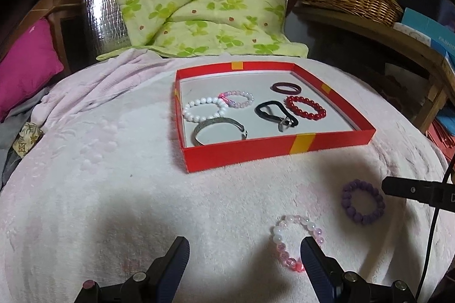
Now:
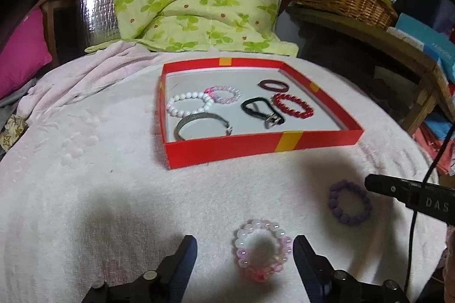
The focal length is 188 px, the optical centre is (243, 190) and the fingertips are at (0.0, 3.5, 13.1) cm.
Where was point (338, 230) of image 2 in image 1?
[351, 230]
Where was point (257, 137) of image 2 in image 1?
[271, 140]
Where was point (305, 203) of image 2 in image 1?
[319, 203]
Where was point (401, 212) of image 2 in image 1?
[413, 211]
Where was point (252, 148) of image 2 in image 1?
[267, 151]
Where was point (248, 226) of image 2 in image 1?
[264, 226]
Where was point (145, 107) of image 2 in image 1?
[161, 113]
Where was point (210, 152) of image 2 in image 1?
[227, 155]
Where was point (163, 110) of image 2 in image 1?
[179, 116]
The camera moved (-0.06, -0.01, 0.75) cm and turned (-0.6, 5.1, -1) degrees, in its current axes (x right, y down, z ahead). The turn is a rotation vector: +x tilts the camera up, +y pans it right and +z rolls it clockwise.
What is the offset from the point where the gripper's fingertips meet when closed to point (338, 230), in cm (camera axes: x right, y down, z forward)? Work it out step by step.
In image 1: (351, 230)
Lens distortion: too large to triangulate
Depth ≈ 15.7 cm
Right of the camera ≈ 8.9 cm
Down from the camera ≈ 3.8 cm
Offset = (right, down, depth) − fingertips = (8.9, 3.8, 15.7) − (0.0, 3.5, 13.1) = (8.9, 0.3, 2.6) cm
Between the fingers? no
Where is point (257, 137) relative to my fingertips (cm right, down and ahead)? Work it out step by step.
In image 1: (271, 140)
Lens distortion: small
Corrected for the turn = (271, 140) rotated by (0.6, -5.1, 1) degrees = (255, 139)
Parallax in x = 255 − 257 = -2 px, too small to triangulate
Depth ≈ 17.3 cm
Right of the camera = (x − centre x) × depth ÷ focal length = (257 − 243) × 17.3 ÷ 188 = 1.3 cm
Down from the camera = (y − centre y) × depth ÷ focal length = (137 − 190) × 17.3 ÷ 188 = -4.9 cm
Offset = (right, down, depth) − fingertips = (1.3, -4.9, 17.3) − (0.0, 3.5, 13.1) = (1.3, -8.4, 4.2) cm
Between the fingers? no
